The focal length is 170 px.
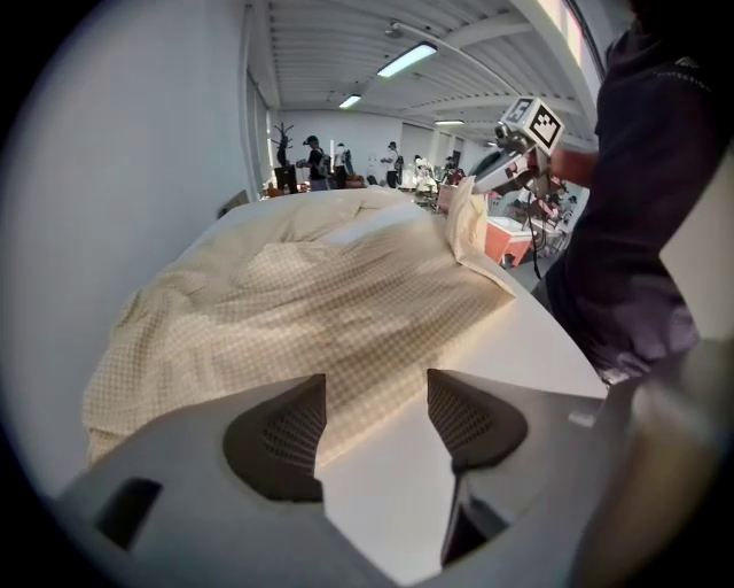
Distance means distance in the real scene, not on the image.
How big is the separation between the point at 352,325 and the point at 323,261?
10.1 cm

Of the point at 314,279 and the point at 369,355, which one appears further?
the point at 314,279

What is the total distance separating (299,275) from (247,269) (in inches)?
2.75

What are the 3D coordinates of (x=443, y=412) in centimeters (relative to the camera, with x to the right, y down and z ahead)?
(3.7, 6.3, 7.6)

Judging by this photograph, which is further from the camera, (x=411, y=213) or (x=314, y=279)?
(x=411, y=213)

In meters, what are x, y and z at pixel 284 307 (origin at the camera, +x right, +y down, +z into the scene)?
(-0.076, 0.014, 0.142)

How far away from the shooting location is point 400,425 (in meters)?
0.097

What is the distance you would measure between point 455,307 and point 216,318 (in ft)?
0.738

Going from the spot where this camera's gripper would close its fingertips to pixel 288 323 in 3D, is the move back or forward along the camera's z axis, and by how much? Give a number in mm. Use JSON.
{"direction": "forward", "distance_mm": 24}

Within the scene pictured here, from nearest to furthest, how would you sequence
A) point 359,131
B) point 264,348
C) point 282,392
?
point 282,392
point 264,348
point 359,131

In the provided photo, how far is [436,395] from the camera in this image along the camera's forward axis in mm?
85

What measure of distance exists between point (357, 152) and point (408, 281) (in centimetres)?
509.7

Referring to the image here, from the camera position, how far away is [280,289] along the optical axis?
0.550ft

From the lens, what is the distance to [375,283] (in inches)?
7.45

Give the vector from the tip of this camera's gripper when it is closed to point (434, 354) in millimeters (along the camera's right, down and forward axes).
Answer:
(40, -4, 17)

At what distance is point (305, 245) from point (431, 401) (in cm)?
21.2

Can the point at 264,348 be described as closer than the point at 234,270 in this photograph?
Yes

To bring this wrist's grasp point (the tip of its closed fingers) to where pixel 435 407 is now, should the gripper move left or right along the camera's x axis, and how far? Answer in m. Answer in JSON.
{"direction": "right", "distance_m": 0.028}

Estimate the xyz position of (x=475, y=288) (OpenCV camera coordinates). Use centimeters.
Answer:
(12.5, -0.3, 19.3)

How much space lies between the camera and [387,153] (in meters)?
3.882

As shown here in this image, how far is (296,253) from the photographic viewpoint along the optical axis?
0.653 feet

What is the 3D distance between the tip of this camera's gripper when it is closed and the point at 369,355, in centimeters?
1.9

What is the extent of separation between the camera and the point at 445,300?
174mm

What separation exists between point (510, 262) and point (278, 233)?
7.309 feet

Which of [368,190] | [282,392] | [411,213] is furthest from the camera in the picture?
[368,190]

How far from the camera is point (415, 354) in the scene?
0.418 ft

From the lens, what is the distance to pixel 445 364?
0.423 feet
